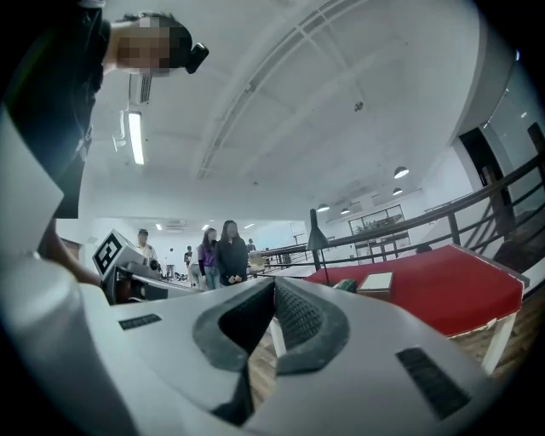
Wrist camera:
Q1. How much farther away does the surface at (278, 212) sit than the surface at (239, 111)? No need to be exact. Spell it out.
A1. eleven feet

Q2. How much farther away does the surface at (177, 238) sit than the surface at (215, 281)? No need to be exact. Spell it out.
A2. thirteen feet

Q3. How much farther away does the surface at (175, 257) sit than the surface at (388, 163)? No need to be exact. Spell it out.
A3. five feet

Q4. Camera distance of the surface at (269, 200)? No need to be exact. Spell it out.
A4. seventeen feet

